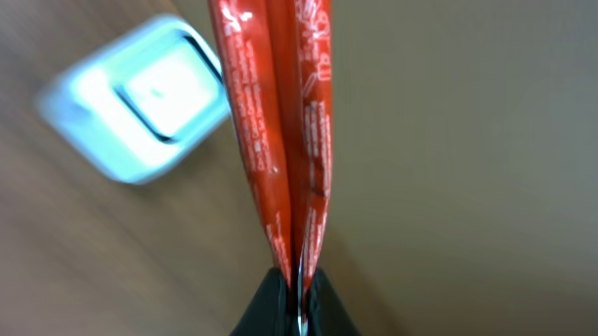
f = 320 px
Verify: the spot at pixel [179, 285] has smaller depth from the camera than the spot at pixel [383, 162]. Answer yes or no. Answer: Yes
How far away from the viewer does the spot at pixel [363, 181] sit? Give it in mm. Answer: About 452 mm
Depth estimate for the spot at pixel [80, 153], please. Give it in mm. Answer: About 266 mm
How far away does the spot at pixel [377, 102] sit from the point where this was shot? Give it in mm. Answer: About 362 mm
Work out how far the spot at pixel [383, 162] is from the spot at pixel [377, 102]. Give it in mm. Answer: About 89 mm
Which one is deeper in the image, the spot at pixel [520, 35] or the spot at pixel [362, 67]? Answer: The spot at pixel [362, 67]
